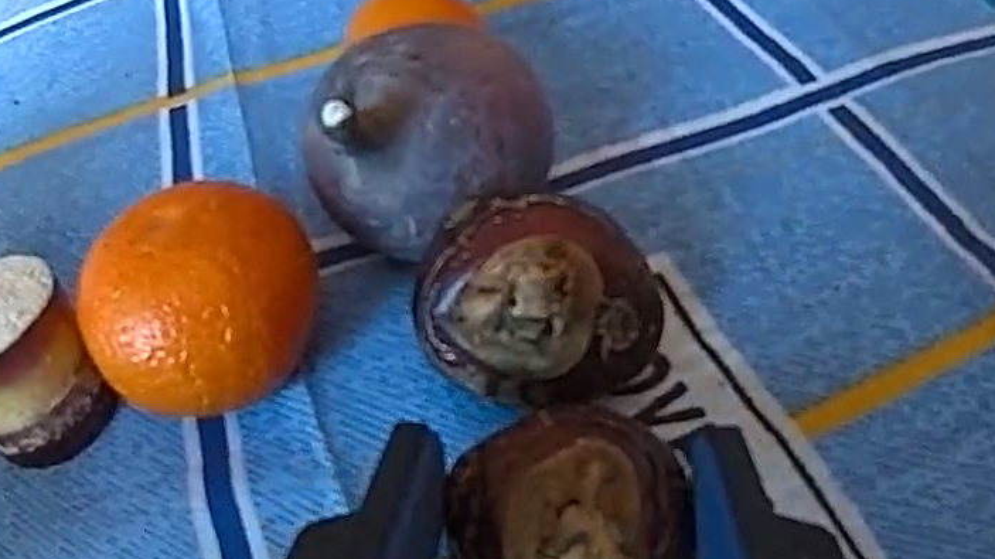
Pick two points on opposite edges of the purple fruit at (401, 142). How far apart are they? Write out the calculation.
Physical span ≈ 4.6 cm
Opposite edges: (315, 193), (529, 67)
Apparent span = √((529 − 315)² + (193 − 67)²) = 248 px
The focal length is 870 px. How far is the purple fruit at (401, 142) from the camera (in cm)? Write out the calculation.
Depth = focal length × physical span ÷ apparent span = 870 × 4.6 ÷ 248 = 16.1 cm
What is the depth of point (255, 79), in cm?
22.9
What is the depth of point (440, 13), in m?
0.195
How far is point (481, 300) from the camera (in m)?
0.136
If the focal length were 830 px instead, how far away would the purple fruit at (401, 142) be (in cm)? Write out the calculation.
Depth = focal length × physical span ÷ apparent span = 830 × 4.6 ÷ 248 = 15.4 cm
